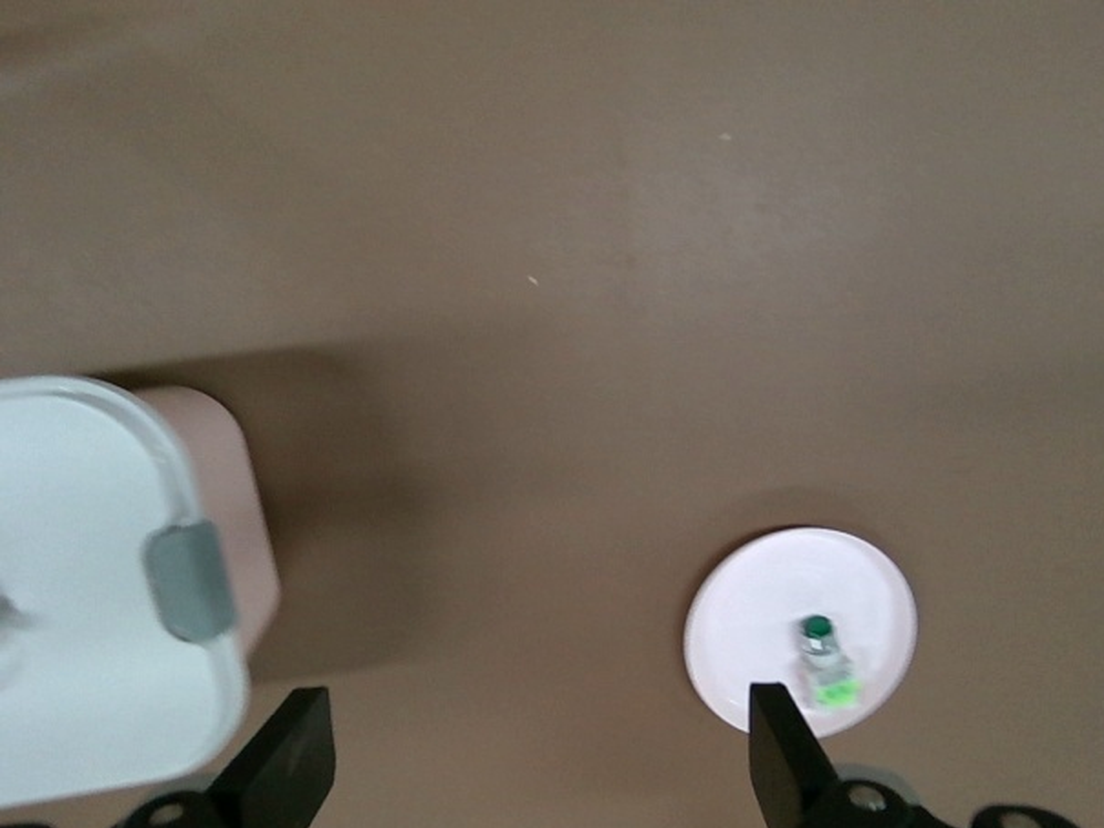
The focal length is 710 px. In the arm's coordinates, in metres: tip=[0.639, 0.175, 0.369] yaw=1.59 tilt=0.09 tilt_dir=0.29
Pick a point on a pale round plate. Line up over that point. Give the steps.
Pale round plate: at (789, 575)
Where the gripper would land: (555, 419)
Gap right in the image ≈ 0.183 m
Gap up in the image ≈ -0.129 m
Image right, in the arm's axes = (cos(yaw), sin(yaw)) = (cos(1.59), sin(1.59)) = (-0.019, 1.000)
Image up, in the arm's axes = (-sin(yaw), cos(yaw)) = (-1.000, -0.019)
Move = gap right × image right + gap up × image up = 0.183 × (-0.019, 1.000) + (-0.129) × (-1.000, -0.019) = (0.126, 0.185) m
New position = tip + move = (0.639, 0.175) + (0.126, 0.185) = (0.765, 0.360) m
Length of the move = √(0.126² + 0.185²) = 0.224 m
Lined up to begin with (within 0.02 m)? 0.224 ≥ 0.02, so no
